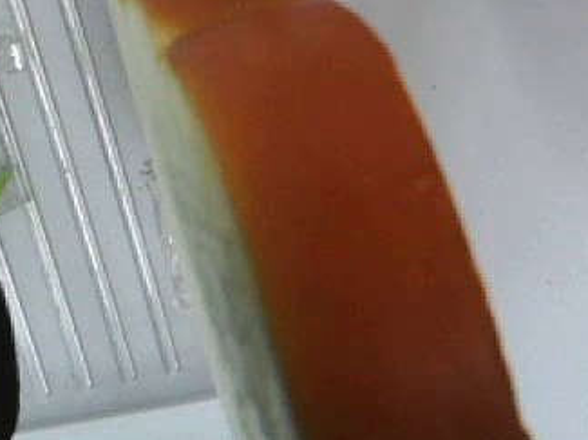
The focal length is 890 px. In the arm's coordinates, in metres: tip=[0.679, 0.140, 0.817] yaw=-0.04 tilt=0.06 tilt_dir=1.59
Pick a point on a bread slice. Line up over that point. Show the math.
Bread slice: at (362, 382)
Spot straight below the gripper: (345, 337)
Offset right in the picture ≈ 0.000 m
Offset up in the picture ≈ 0.025 m (measured in the arm's xy plane; from this camera angle, the point appears below the landing spot)
Picture right, in the arm's axes = (cos(yaw), sin(yaw)) = (cos(-0.04), sin(-0.04)) = (0.999, -0.040)
Picture up, in the arm's axes = (-sin(yaw), cos(yaw)) = (0.040, 0.999)
Move = offset right * picture right + offset up * picture up = 0.000 * (0.999, -0.040) + 0.025 * (0.040, 0.999) = (0.001, 0.025) m
New position = tip + move = (0.679, 0.140) + (0.001, 0.025) = (0.680, 0.165) m
Distance to move = sqrt(0.001^2 + 0.025^2) = 0.025 m
Already lined up (within 0.02 m)? 0.025 >= 0.02, so no
